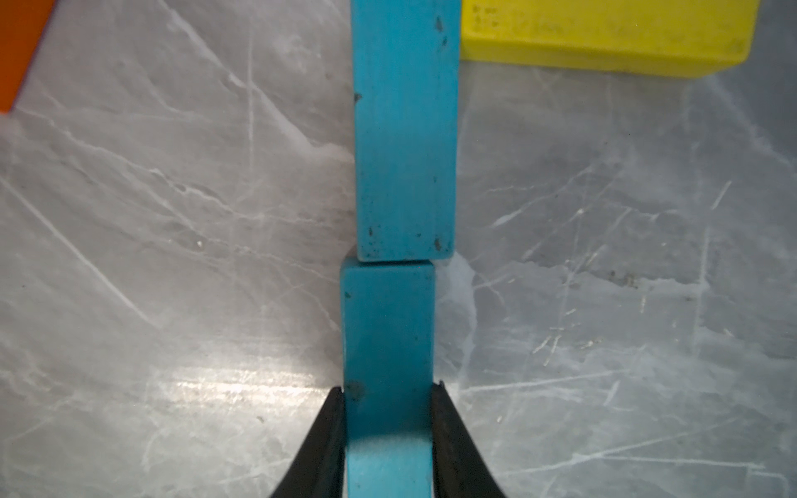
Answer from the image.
Along where the gripper points, the separation between its tips and the yellow block @ (603, 33) is 34 mm.
With the gripper as reference, the yellow block @ (603, 33) sits to the right.
In the end effector's own frame, reaching the blue block @ (388, 337) takes a move of 1 mm to the left, 25 mm up and 2 mm forward.
